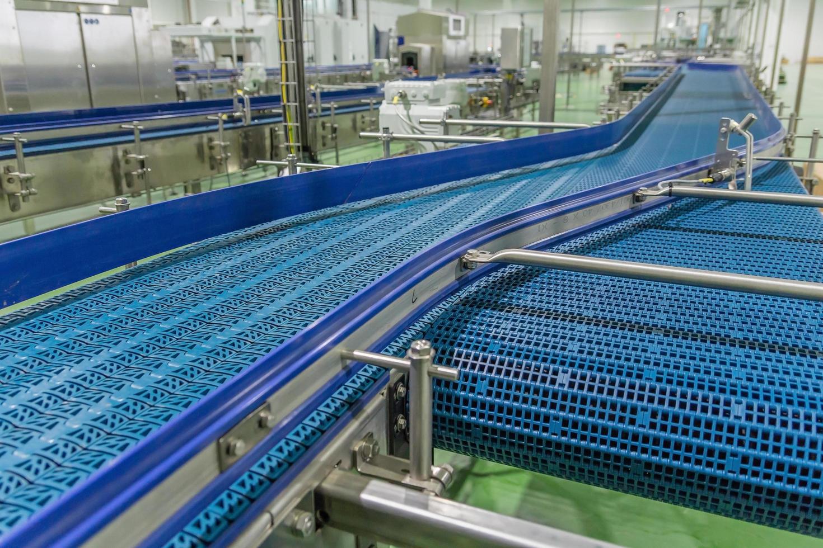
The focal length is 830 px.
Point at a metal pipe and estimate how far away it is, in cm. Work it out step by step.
Position in the image: (499, 123)
Edges: (420, 122), (589, 127)
Size in the image = √((589 − 420)² + (127 − 122)²) = 169 px
Real size ≈ 54.8 cm
Distance = focal length × real size / size in the image = 830 × 54.8 / 169 = 269.1 cm
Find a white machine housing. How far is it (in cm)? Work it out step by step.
Position in the image: (418, 107)
Edges: (379, 113), (459, 104)
Size in the image = √((459 − 379)² + (113 − 104)²) = 81 px
Real size ≈ 33.0 cm
Distance = focal length × real size / size in the image = 830 × 33.0 / 81 = 338.1 cm
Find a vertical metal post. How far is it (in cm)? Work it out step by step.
Position in the image: (420, 409)
Edges: (419, 340), (420, 480)
Size in the image = √((420 − 419)² + (480 − 340)²) = 140 px
Real size ≈ 17.0 cm
Distance = focal length × real size / size in the image = 830 × 17.0 / 140 = 100.8 cm
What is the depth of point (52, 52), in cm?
334.3
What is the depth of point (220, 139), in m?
3.02
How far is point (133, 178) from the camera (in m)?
2.71
